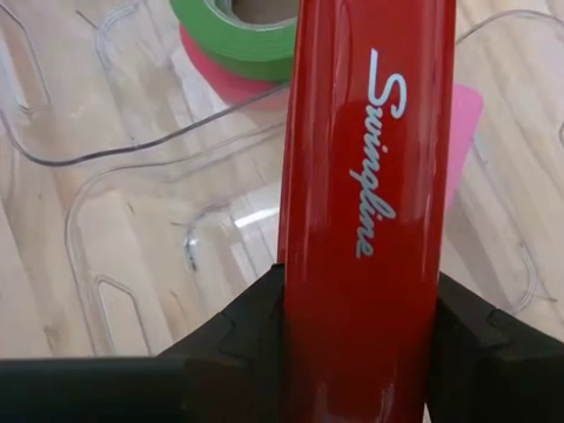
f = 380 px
I'd like the distance from the camera to pixel <405, 167>. Pixel <405, 167> lies at roughly 66 millimeters from the camera.
I'm trying to figure out if pixel <384, 388> or pixel <280, 67> is closer to the camera. Which? Pixel <384, 388> and pixel <280, 67> differ in depth, and the closer of them is pixel <384, 388>.
At what distance from the camera does pixel <269, 232> appear? The range from the camera to pixel <269, 232> is 280 millimeters.
Depth reading at pixel <539, 200>? Seen from the camera, pixel <539, 200> lies at a depth of 252 millimeters.
Length of the straight line joining pixel <209, 89> and pixel <135, 341>? From pixel <209, 89> to pixel <135, 341> it is 197 millimeters.
What's the as-the-crow-flies distance from pixel <269, 232> to pixel <384, 388>? Straight-line distance, pixel <269, 232> to pixel <384, 388>: 213 millimeters.
